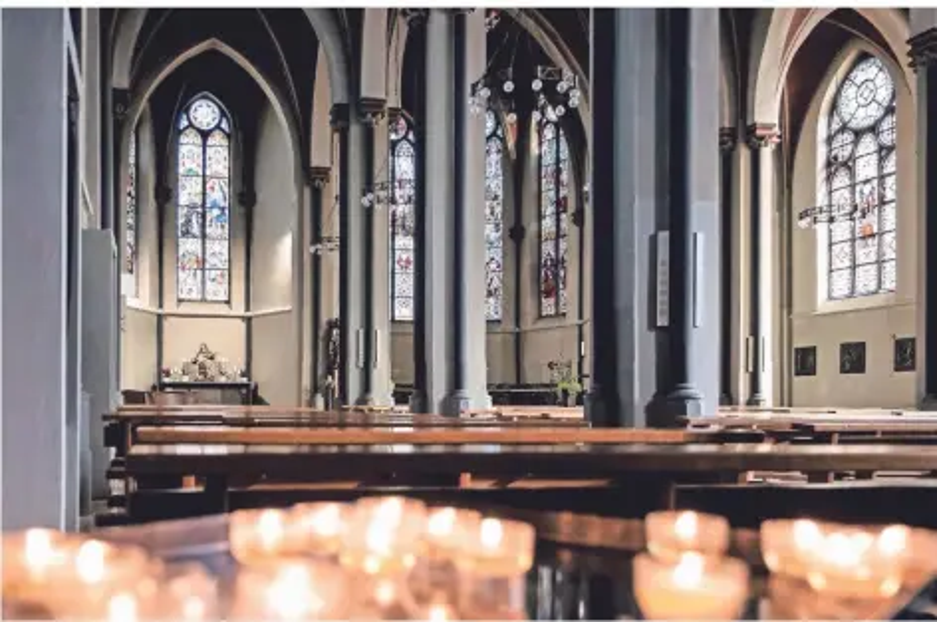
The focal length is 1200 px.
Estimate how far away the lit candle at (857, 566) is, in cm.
110.4
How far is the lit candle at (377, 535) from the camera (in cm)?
121.8
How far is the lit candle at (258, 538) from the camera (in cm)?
124.6
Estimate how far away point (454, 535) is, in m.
1.27
